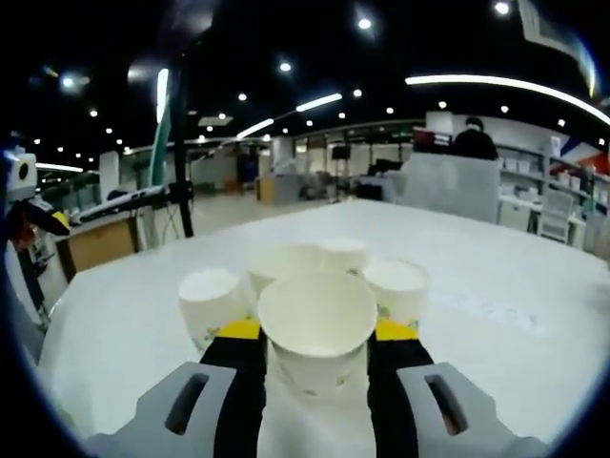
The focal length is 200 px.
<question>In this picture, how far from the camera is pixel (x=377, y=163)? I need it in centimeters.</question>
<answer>458.2 centimeters</answer>
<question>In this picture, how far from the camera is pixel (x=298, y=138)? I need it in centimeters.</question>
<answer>558.7 centimeters</answer>
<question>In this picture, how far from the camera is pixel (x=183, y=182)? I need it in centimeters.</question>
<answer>53.8 centimeters</answer>
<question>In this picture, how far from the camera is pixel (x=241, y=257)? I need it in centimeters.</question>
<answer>37.6 centimeters</answer>
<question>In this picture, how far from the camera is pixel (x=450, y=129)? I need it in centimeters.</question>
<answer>352.4 centimeters</answer>
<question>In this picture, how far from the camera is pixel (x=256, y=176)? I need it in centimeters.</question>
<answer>560.7 centimeters</answer>
